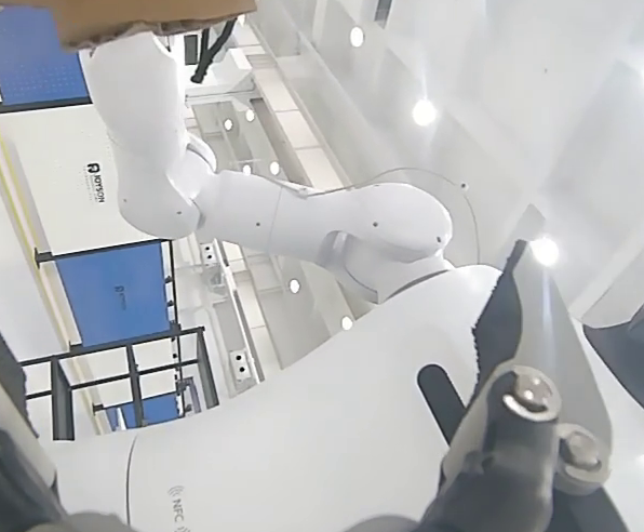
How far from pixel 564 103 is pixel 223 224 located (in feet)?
14.688

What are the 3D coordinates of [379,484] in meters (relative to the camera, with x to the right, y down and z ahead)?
(0.041, 0.159, 0.400)

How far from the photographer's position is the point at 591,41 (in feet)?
13.219

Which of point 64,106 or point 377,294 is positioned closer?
point 377,294

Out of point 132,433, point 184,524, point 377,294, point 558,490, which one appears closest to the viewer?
point 558,490

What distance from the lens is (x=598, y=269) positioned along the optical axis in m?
4.687

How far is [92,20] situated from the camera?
81 mm

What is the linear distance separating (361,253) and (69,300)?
172.38 inches

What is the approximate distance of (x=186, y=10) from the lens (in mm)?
84

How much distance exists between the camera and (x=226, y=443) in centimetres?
44.7

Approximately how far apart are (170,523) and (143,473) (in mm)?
50

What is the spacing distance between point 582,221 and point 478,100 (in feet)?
4.603

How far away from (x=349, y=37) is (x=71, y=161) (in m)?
3.839

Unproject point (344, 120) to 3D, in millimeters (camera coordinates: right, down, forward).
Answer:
(265, -1716, 6108)

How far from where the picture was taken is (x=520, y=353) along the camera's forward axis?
9.9 centimetres

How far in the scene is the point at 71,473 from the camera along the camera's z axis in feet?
1.423

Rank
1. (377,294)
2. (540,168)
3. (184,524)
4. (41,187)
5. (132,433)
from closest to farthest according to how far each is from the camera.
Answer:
(184,524), (132,433), (377,294), (41,187), (540,168)

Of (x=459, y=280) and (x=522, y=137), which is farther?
(x=522, y=137)

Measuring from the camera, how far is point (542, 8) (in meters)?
4.187

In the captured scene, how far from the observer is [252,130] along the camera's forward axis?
6208 mm

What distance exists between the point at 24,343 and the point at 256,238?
320.8 cm

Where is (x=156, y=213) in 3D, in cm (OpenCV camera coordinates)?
(-18.2, -5.7, 55.0)
